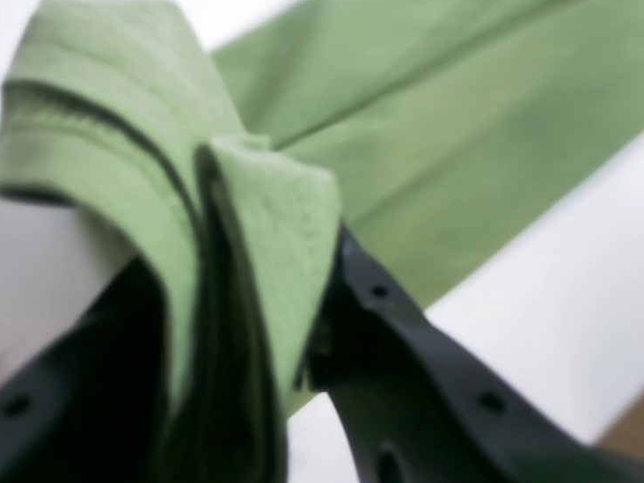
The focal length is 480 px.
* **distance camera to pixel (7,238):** 6.5 in
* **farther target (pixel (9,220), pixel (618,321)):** Pixel (618,321)
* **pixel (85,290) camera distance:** 6.8 in
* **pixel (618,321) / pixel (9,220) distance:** 12.1 in
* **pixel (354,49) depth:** 8.6 in
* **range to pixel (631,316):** 11.4 in
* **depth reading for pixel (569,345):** 10.5 in
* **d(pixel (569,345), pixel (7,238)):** 10.7 in
